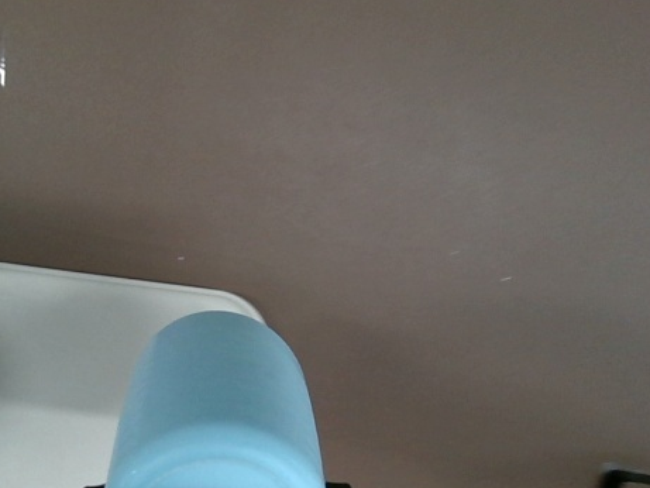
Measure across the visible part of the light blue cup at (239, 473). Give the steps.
Physical span ~ 5.1 cm
Edge pixels: (109, 473), (322, 473)
Span in the image = 322 - 109 = 213 px
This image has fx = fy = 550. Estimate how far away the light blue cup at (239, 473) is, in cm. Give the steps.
Depth = focal length * physical span / span in the image = 550 * 5.1 / 213 = 13.2 cm
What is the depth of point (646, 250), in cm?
34.1
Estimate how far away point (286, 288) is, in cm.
32.4
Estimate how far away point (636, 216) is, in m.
0.336
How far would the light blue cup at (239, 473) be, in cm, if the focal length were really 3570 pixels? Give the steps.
Depth = focal length * physical span / span in the image = 3570 * 5.1 / 213 = 85.5 cm
